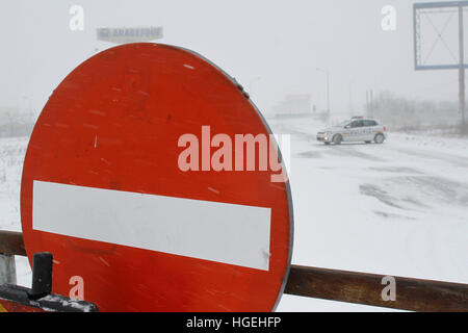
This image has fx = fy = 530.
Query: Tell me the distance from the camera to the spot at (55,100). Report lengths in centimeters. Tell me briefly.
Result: Roughly 119.3 cm.
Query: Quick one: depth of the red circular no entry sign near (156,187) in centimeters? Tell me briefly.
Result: It's about 103.6 cm away.
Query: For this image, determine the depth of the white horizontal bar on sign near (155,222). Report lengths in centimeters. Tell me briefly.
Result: 103.4 cm.
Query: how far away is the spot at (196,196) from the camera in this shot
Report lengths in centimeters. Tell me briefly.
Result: I'd estimate 99.8 cm.
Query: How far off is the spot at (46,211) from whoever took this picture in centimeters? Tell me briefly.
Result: 117.9 cm.
